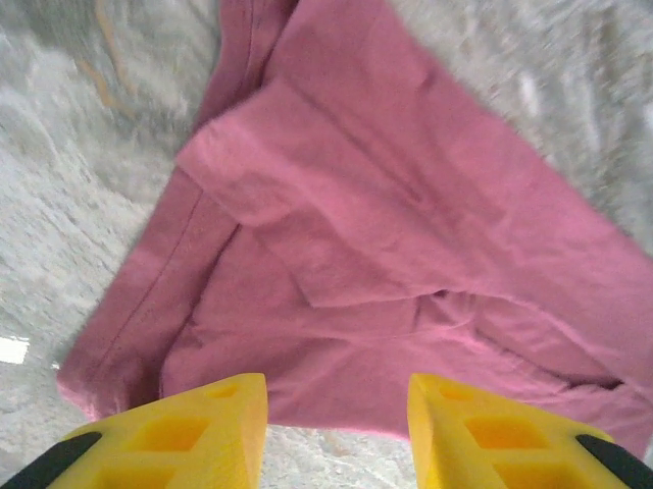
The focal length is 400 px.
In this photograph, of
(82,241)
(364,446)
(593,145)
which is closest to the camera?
(82,241)

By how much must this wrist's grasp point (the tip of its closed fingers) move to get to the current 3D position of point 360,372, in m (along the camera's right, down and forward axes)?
(0.018, 0.051, 0.177)

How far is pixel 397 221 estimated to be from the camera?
0.807ft

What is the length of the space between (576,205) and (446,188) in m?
0.138

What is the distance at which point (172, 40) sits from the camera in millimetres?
177

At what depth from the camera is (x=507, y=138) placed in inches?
10.79

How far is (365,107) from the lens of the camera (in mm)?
224

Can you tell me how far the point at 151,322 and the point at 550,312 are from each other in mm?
308

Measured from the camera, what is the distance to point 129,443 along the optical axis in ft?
0.204

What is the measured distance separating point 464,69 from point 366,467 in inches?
11.12

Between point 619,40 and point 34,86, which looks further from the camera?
point 619,40

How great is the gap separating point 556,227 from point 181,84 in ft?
0.951

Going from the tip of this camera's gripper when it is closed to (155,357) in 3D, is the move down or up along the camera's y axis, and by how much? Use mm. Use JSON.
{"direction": "down", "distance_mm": 23}

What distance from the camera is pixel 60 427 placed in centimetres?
19.6

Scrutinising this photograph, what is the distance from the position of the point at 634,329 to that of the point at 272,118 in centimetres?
42.5

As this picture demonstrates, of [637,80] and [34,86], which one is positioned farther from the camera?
[637,80]

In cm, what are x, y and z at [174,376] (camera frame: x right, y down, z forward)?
(-8.0, 6.7, 20.3)

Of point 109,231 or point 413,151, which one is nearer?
point 109,231

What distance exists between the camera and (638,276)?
15.24 inches

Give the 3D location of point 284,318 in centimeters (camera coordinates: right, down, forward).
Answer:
(-2.8, 4.3, 23.4)

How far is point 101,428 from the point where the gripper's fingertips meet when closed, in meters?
0.048

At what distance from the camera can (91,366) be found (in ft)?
0.637

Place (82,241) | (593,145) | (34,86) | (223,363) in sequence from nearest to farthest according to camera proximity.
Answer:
(34,86)
(82,241)
(223,363)
(593,145)

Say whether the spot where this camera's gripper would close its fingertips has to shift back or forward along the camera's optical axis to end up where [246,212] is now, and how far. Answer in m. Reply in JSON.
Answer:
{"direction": "forward", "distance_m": 0.117}

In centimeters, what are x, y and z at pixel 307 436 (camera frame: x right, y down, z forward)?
(-1.6, 12.6, 26.3)

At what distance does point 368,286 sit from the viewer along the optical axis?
0.242 meters

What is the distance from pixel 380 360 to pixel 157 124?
19.8cm
